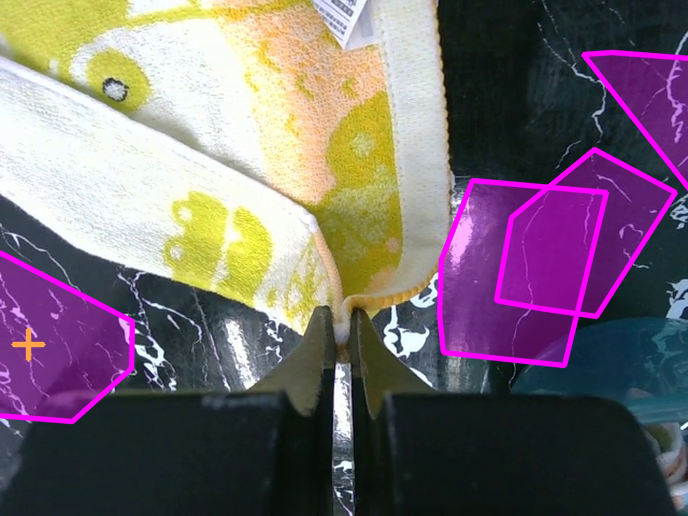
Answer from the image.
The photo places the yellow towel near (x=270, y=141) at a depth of 0.172 m.
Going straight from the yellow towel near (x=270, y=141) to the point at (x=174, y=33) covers 0.052 m.
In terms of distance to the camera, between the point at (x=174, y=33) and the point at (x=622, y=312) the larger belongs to the point at (x=622, y=312).
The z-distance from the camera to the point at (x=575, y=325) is 0.193 m.
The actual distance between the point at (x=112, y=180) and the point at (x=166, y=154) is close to 0.031 m.
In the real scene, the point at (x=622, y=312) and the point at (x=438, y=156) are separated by 0.110 m, point to point.
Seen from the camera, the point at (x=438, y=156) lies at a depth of 0.159 m.
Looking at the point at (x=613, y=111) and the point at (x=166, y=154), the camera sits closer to the point at (x=613, y=111).
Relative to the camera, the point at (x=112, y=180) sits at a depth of 0.189 m.
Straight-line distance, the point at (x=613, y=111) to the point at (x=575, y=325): 0.096 m.
